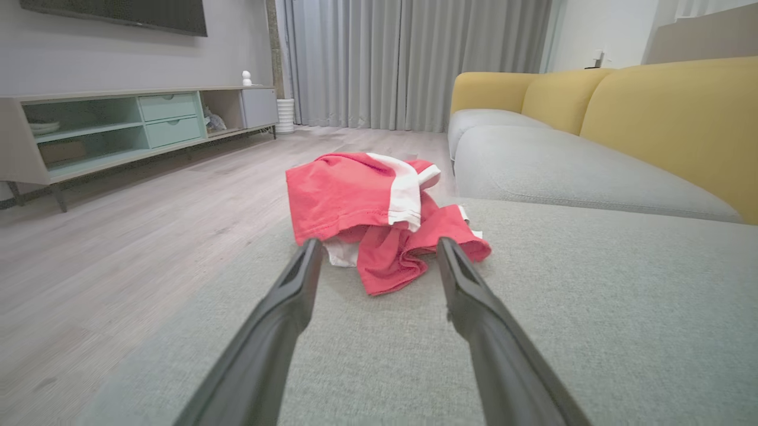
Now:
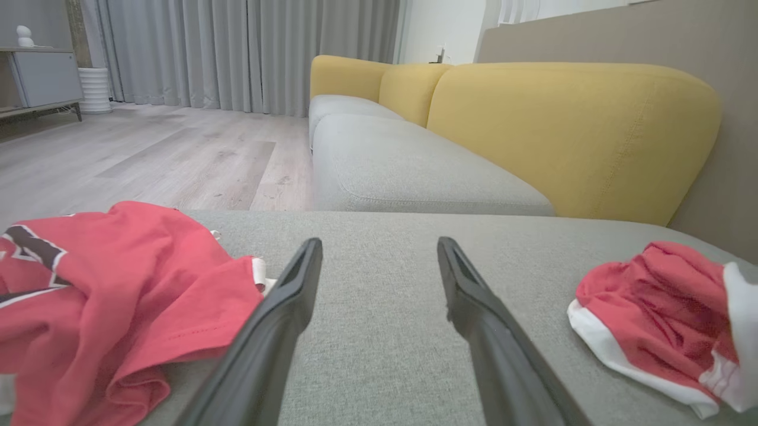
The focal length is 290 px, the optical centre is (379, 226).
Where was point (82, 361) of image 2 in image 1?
[402, 235]
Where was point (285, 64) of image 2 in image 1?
[428, 85]
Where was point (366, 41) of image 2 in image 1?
[510, 54]
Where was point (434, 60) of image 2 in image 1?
[592, 65]
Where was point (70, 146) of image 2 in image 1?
[271, 156]
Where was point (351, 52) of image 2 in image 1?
[494, 67]
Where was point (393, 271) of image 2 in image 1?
[562, 237]
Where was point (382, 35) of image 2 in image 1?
[529, 45]
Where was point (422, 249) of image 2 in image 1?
[587, 227]
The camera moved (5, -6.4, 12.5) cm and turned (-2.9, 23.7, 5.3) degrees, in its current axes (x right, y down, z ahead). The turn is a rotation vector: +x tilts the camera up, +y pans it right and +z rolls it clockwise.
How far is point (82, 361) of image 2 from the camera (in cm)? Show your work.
Same point in image 1: (402, 235)
Lens distortion: too large to triangulate
Depth ≈ 12.5 cm
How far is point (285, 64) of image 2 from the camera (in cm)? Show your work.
Same point in image 1: (428, 85)
Lens distortion: small
Corrected for the turn = (428, 85) rotated by (2.9, -23.7, -5.3) degrees = (291, 64)
Disparity in x = 291 - 285 = 6 px, too small to triangulate
Depth ≈ 310.4 cm
